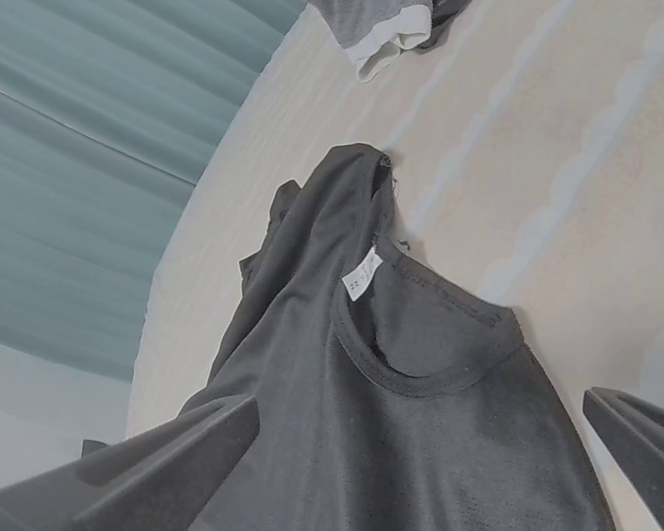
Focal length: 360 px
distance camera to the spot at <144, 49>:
1239 mm
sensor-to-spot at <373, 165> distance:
234 mm
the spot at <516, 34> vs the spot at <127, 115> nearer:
The spot at <516, 34>
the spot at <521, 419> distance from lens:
120 mm
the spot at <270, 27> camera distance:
1283 mm
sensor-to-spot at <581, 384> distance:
106 mm
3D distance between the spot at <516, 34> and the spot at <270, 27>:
1423 mm
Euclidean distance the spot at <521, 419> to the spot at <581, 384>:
27 mm
